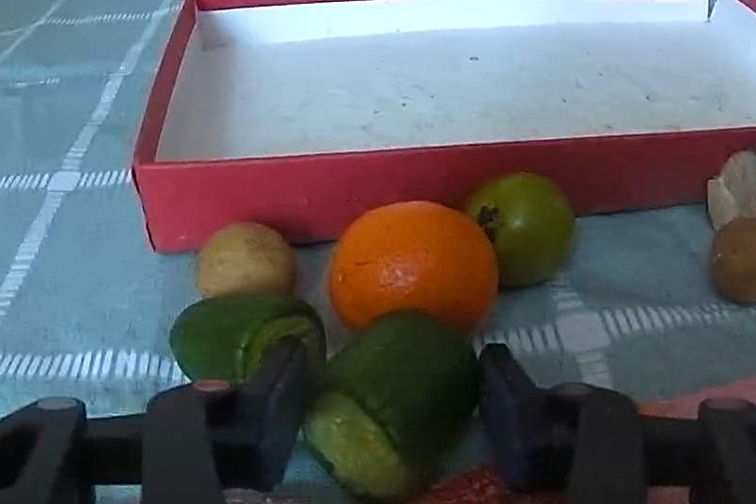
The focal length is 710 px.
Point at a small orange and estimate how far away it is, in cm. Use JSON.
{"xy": [406, 255], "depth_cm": 16.2}
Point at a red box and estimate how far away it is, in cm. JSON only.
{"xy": [301, 110], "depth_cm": 29.7}
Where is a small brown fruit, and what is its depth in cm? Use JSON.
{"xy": [747, 255], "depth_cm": 18.8}
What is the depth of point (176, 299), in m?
0.202
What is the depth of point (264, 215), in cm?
21.0
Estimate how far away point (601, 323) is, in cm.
19.0
